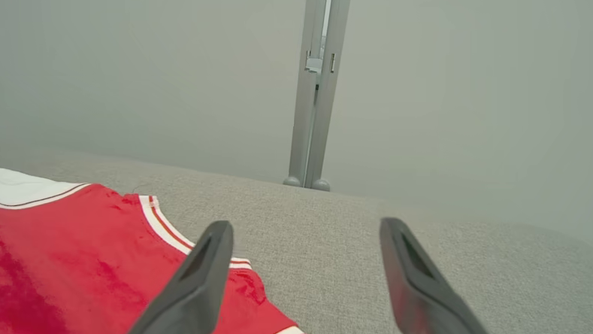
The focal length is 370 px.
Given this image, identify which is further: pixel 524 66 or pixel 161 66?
pixel 161 66

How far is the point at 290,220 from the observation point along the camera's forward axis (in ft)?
1.29

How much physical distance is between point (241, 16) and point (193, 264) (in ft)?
2.28

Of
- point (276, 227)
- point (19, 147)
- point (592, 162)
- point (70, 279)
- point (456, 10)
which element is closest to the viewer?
point (70, 279)

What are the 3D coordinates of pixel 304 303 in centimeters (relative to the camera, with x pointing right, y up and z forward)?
(0.6, -10.6, 28.0)

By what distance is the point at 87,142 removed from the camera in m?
0.84

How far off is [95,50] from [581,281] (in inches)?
34.58

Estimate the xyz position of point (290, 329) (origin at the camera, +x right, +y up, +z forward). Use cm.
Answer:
(-0.4, -11.0, 24.3)

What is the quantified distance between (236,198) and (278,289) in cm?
16.2

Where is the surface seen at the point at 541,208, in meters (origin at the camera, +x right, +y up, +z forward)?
(0.522, -0.089, 0.783)

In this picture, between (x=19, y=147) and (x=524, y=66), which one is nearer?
(x=19, y=147)

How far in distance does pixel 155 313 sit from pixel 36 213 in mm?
336

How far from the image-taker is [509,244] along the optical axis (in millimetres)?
419

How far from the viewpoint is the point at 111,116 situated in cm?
81.4

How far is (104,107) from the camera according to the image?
2.649 feet

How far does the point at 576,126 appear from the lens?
2.341ft

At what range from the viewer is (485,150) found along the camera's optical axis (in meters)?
0.75

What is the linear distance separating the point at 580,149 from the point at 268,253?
2.345ft

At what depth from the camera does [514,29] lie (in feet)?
2.19

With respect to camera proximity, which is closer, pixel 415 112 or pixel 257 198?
pixel 257 198

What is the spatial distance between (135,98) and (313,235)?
1.938 feet

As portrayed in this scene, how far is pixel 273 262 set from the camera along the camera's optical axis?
321 millimetres

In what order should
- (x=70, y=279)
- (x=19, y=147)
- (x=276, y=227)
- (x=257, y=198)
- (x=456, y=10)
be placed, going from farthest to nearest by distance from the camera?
(x=456, y=10) > (x=19, y=147) > (x=257, y=198) > (x=276, y=227) > (x=70, y=279)
